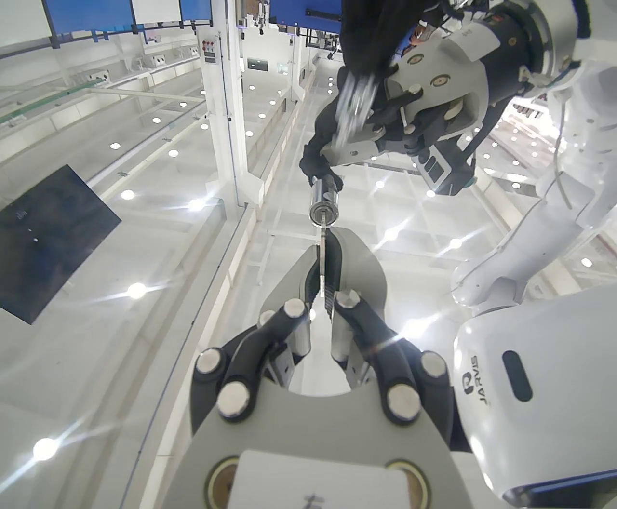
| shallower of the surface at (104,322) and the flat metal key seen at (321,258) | flat metal key seen at (321,258) |
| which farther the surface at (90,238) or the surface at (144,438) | surface at (90,238) |
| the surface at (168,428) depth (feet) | 7.6 |
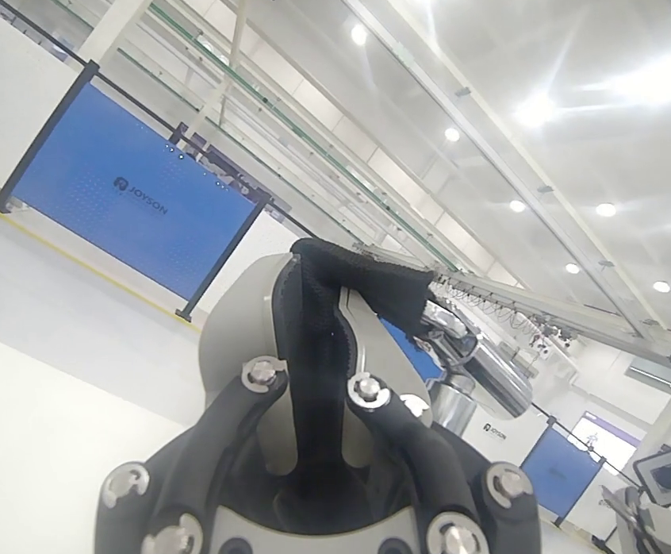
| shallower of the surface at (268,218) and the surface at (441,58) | surface at (268,218) |
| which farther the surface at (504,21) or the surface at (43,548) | surface at (504,21) |
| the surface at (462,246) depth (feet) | 21.1 |
